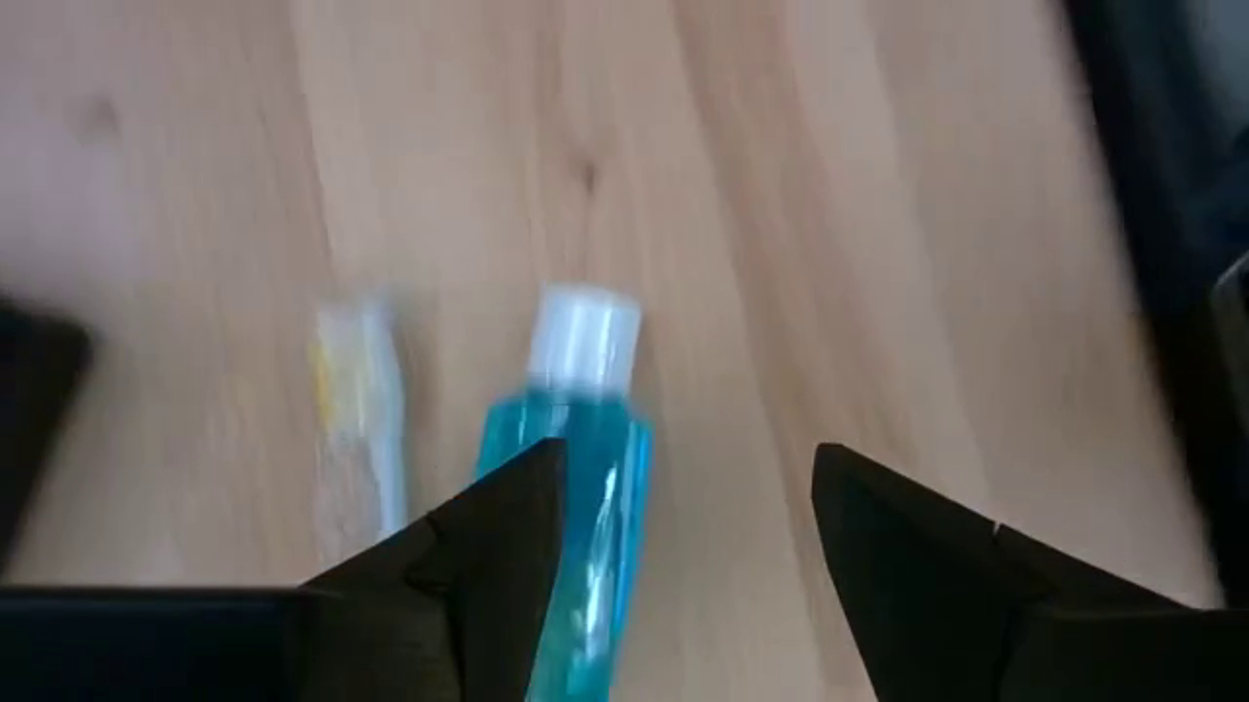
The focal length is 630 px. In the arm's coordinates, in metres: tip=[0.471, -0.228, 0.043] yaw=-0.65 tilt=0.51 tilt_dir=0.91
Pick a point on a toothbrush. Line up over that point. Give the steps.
Toothbrush: at (354, 353)
Where the gripper would land: (672, 465)
Error right in the image ≈ -0.079 m
Error up in the image ≈ 0.028 m
Image right, in the arm's axes = (cos(yaw), sin(yaw)) = (cos(-0.65), sin(-0.65)) = (0.796, -0.605)
Image up, in the arm's axes = (-sin(yaw), cos(yaw)) = (0.605, 0.796)
Move = error right · image right + error up · image up = -0.079 · (0.796, -0.605) + 0.028 · (0.605, 0.796) = (-0.046, 0.070) m
New position = tip + move = (0.471, -0.228) + (-0.046, 0.070) = (0.425, -0.158) m
Length of the move = √((-0.046)² + 0.070²) = 0.084 m
Lined up before moving (within 0.02 m)? 0.084 ≥ 0.02, so no
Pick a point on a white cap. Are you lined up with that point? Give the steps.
White cap: at (588, 324)
Where the gripper would land: (672, 465)
Error right in the image ≈ -0.019 m
Error up in the image ≈ 0.032 m
Image right, in the arm's axes = (cos(yaw), sin(yaw)) = (cos(-0.65), sin(-0.65)) = (0.796, -0.605)
Image up, in the arm's axes = (-sin(yaw), cos(yaw)) = (0.605, 0.796)
Move = error right · image right + error up · image up = -0.019 · (0.796, -0.605) + 0.032 · (0.605, 0.796) = (0.004, 0.037) m
New position = tip + move = (0.471, -0.228) + (0.004, 0.037) = (0.475, -0.191) m
Length of the move = √(0.004² + 0.037²) = 0.037 m
Lined up (within 0.02 m)? 0.037 ≥ 0.02, so no
